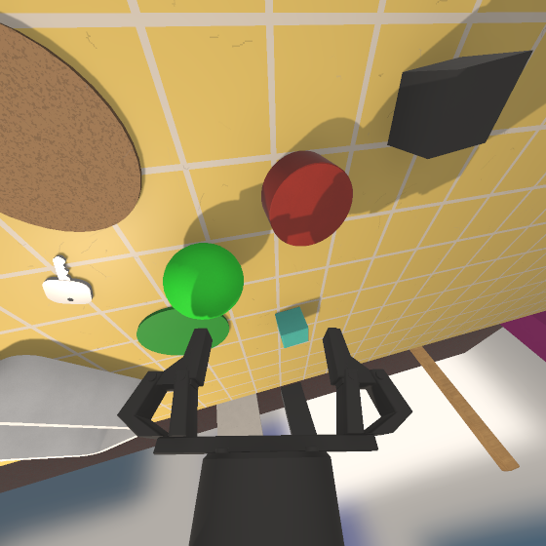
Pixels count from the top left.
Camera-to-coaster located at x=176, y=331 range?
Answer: 0.222 m
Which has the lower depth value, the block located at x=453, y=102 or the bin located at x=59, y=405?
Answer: the block
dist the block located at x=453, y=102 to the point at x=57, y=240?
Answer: 0.244 m
